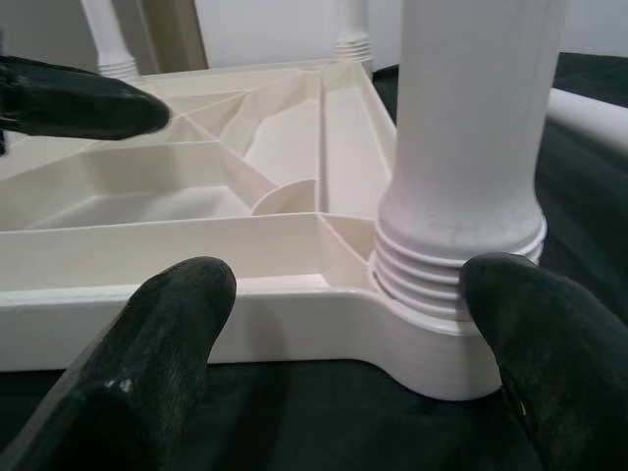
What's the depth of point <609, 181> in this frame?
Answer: Around 23.6 centimetres
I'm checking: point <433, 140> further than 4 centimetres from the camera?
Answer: Yes
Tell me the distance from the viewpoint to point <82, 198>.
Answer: Around 26.2 centimetres
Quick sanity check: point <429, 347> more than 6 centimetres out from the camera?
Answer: Yes
